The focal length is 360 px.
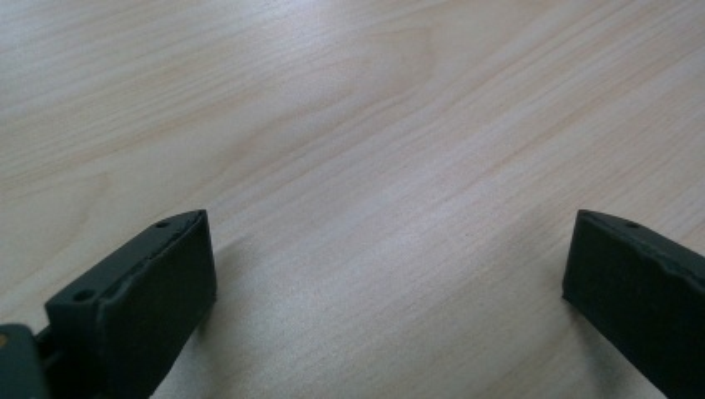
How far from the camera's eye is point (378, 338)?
0.096 metres

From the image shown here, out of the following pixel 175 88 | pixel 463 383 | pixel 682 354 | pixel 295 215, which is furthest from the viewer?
pixel 175 88

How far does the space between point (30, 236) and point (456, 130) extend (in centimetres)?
14.0

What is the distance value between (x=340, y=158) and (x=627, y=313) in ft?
0.282

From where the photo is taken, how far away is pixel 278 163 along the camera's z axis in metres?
0.121

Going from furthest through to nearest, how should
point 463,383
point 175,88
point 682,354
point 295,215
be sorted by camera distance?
point 175,88, point 295,215, point 463,383, point 682,354

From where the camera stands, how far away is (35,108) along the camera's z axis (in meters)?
0.131

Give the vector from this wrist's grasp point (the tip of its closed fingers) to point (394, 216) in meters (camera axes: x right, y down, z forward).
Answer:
(0.003, -0.002, -0.001)

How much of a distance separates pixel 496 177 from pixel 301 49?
90 millimetres

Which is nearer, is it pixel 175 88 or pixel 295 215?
pixel 295 215

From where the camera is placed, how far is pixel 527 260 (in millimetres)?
106

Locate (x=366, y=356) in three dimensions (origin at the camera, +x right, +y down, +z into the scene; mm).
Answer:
(4, 41, 94)

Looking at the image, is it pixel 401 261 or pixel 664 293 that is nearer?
pixel 664 293

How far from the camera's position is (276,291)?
102 millimetres

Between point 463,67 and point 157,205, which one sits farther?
point 463,67

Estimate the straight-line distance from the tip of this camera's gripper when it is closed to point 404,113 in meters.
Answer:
0.043

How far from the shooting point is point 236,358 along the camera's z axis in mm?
94

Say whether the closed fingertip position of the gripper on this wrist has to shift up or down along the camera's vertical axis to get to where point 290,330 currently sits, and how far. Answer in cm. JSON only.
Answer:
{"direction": "down", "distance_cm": 2.8}

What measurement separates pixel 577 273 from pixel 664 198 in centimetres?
5.8

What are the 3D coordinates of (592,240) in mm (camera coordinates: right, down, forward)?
(54, 9, 80)

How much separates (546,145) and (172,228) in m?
0.118

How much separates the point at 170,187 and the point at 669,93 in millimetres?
182

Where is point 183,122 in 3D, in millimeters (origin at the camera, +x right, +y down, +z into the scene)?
(-60, -28, 129)

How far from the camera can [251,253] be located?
0.351 ft

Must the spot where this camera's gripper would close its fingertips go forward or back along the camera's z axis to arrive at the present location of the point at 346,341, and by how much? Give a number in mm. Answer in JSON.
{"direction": "back", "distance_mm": 18}

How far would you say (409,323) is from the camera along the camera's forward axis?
0.098m

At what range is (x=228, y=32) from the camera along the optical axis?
150 millimetres
